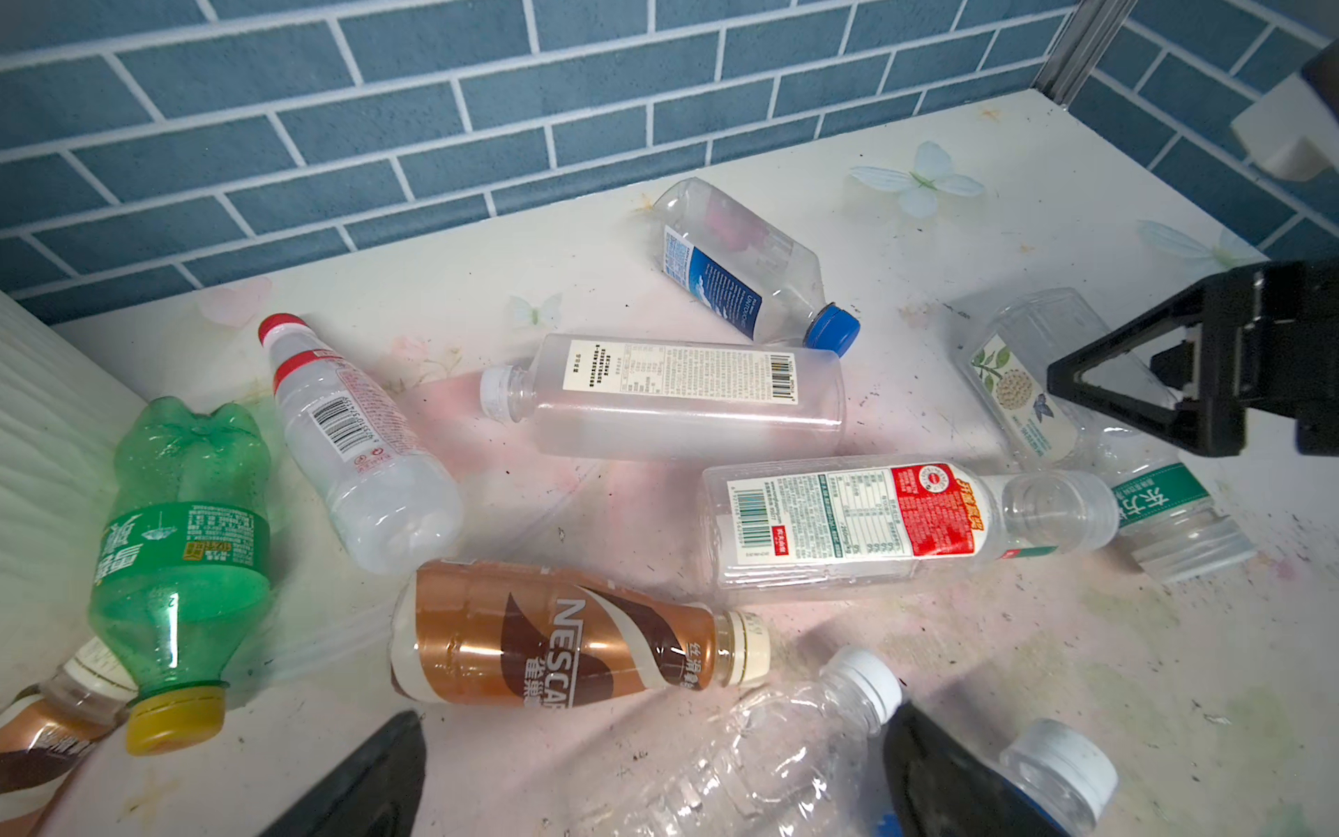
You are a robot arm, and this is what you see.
Which of the white bottle seen at (x=383, y=483) or the brown coffee bottle seen at (x=504, y=635) has the larger y coordinate if y increases upward in the image?
The white bottle
Tap the green bottle seen at (x=178, y=602) on its side nearest the white bottle seen at (x=383, y=483). Does it scoot right or left as the camera sees it?
Left
Trimming one side off the image so that the white bottle seen at (x=383, y=483) is cut out, which side goes, the left or right?
Left
Which half of a mirrored copy of this photo contains the green bottle seen at (x=178, y=602), right or left?
Right
Someone behind the camera has a finger on the frosted bottle seen at (x=736, y=263). Should I tell them to slide it right or left to reach the brown coffee bottle seen at (x=504, y=635)?
Left
With a gradient filter shading the lower part of the frame, which of the frosted bottle seen at (x=736, y=263) or the green bottle seen at (x=178, y=602) receives heavier shading?
The green bottle
